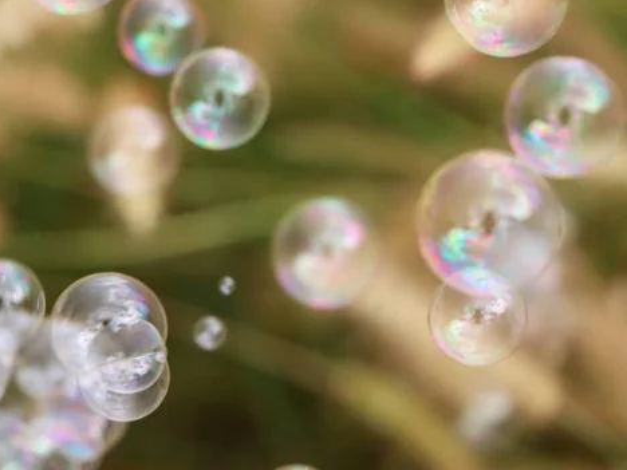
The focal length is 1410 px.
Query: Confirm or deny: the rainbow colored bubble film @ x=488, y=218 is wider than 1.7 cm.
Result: Yes
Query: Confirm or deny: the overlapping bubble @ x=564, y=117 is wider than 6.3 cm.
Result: No
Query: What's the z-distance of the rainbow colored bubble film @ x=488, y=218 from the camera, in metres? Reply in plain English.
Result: The distance between the lens and the rainbow colored bubble film @ x=488, y=218 is 0.347 m.
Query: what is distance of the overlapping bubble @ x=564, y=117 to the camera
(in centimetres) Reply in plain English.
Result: In camera coordinates, the overlapping bubble @ x=564, y=117 has a depth of 35.3 cm.
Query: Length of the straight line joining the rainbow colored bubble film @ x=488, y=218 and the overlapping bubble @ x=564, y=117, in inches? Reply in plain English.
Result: Going straight from the rainbow colored bubble film @ x=488, y=218 to the overlapping bubble @ x=564, y=117 covers 1.3 in.
